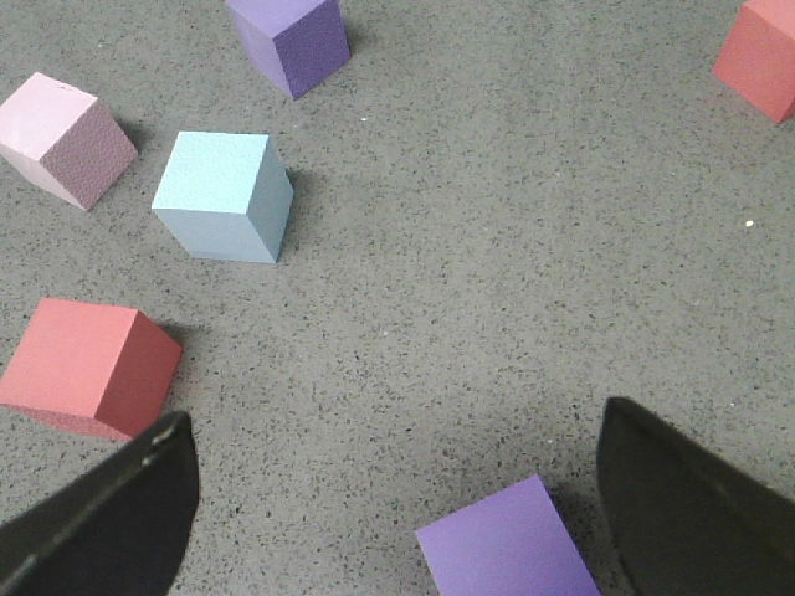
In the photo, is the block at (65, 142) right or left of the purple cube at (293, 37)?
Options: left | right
left
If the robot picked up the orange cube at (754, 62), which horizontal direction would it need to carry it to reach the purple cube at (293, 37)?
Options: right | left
left
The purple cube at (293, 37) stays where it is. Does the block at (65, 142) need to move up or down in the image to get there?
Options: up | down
up
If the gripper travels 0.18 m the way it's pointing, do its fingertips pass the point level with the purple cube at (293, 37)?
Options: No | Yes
No
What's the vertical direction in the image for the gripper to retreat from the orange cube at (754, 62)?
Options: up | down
down
